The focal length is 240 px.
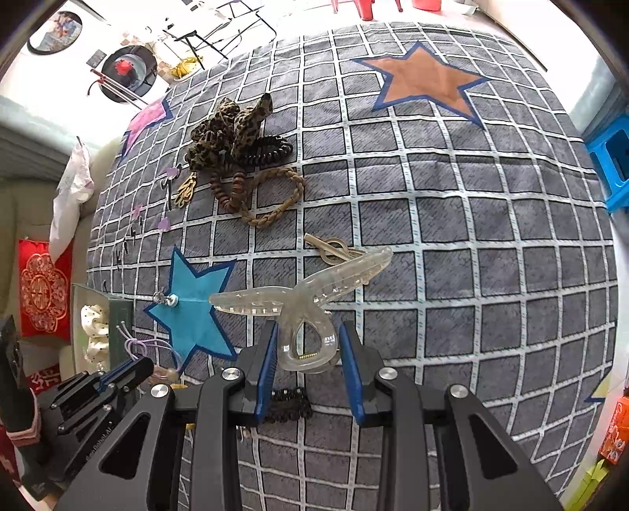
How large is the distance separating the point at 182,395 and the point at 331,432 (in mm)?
135

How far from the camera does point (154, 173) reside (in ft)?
0.89

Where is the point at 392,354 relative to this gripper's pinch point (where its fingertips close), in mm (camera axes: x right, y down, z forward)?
(56, 22, 21)

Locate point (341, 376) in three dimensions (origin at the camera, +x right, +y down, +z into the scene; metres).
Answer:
(0.024, 0.077, 0.159)

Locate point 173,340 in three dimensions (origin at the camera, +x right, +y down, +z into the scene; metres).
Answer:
(-0.138, 0.074, 0.213)

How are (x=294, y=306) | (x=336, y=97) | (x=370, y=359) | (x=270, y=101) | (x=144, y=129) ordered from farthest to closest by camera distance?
(x=144, y=129) → (x=336, y=97) → (x=270, y=101) → (x=294, y=306) → (x=370, y=359)

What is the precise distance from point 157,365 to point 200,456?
24.0 centimetres

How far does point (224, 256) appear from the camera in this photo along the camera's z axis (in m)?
0.20

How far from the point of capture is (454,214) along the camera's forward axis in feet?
0.49

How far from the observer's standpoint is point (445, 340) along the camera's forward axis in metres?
0.14

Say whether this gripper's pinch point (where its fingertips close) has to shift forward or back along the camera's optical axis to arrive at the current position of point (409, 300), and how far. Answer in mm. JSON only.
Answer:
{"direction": "forward", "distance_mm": 23}

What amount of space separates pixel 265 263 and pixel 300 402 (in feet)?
0.36

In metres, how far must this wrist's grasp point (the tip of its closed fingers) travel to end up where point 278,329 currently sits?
0.02

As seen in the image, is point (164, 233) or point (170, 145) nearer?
point (164, 233)

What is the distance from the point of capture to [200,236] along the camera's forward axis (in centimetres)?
21.9

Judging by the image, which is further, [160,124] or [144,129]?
[144,129]

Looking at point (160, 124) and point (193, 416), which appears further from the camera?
point (160, 124)

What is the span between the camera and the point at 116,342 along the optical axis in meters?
0.22

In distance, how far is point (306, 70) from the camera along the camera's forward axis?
0.22m

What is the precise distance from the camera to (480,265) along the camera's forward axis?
13.9 centimetres

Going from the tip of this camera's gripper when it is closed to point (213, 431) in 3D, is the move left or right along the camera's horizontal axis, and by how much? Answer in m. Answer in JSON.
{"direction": "left", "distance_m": 0.025}

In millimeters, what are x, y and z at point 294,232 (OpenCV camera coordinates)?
(-11, -28, 187)

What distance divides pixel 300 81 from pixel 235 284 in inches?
9.21

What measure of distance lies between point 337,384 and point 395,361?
0.04 meters

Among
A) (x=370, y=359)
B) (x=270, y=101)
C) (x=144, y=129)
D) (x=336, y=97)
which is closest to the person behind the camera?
(x=370, y=359)

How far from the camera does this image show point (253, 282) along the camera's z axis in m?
0.19

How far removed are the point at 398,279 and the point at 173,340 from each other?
21.9 cm
